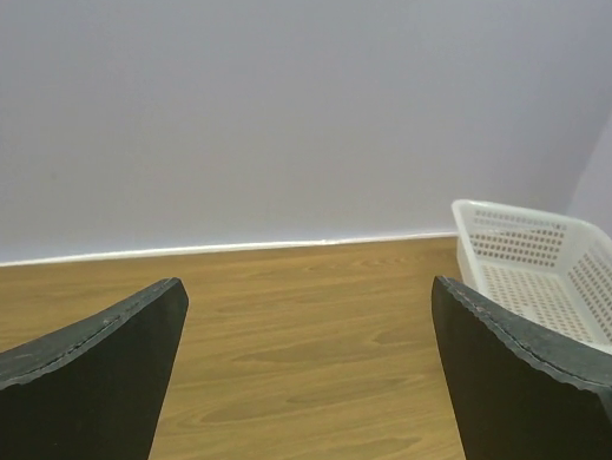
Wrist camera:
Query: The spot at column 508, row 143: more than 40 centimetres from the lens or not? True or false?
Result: True.
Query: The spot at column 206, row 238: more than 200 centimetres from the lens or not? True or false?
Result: False.
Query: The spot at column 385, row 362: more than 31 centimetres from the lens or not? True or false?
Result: True.
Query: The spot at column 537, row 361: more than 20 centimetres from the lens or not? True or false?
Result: False.
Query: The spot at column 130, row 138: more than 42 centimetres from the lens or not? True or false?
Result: True.
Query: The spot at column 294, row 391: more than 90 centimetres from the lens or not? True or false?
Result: False.
